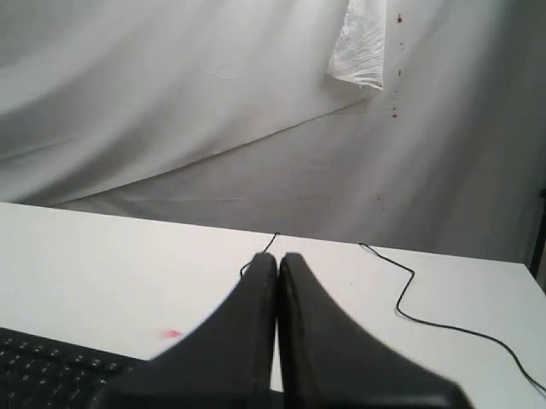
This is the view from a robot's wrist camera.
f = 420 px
| farther from lens, pixel x=455, y=346 or pixel x=236, y=88 | pixel x=236, y=88 |
| front-most of pixel x=73, y=347, pixel x=81, y=240 | pixel x=73, y=347 |
| pixel x=288, y=230 distance from viewpoint (cm) | 136.9 |
